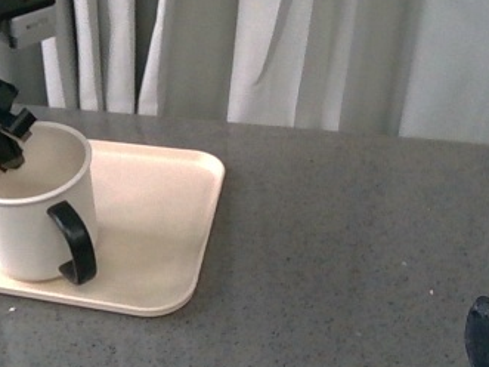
Query: Operator check: the mug left or right of TCP?
Result: left
Query: How far does the camera sit from the mug in inches? A rough figure will do. Number only.
Result: 15
